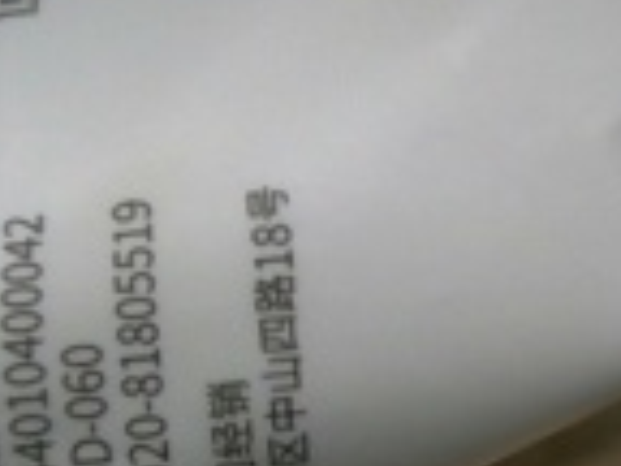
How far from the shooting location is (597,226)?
0.06 meters

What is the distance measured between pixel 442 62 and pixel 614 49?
0.036ft

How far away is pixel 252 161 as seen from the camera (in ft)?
0.19

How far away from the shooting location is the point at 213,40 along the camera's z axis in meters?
0.06

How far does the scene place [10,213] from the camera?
62mm

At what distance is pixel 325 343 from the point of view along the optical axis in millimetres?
57

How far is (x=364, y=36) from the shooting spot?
61 mm

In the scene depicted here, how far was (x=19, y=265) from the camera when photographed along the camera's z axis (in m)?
0.06

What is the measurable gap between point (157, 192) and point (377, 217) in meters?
0.01

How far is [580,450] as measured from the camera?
0.07 meters

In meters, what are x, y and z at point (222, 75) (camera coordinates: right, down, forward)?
(-0.005, -0.010, 0.062)

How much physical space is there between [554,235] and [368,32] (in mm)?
18

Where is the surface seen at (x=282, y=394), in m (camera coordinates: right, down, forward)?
(-0.002, 0.010, 0.058)

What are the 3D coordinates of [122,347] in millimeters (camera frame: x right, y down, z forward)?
(-11, 7, 59)

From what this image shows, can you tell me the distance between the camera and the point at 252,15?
0.207 ft
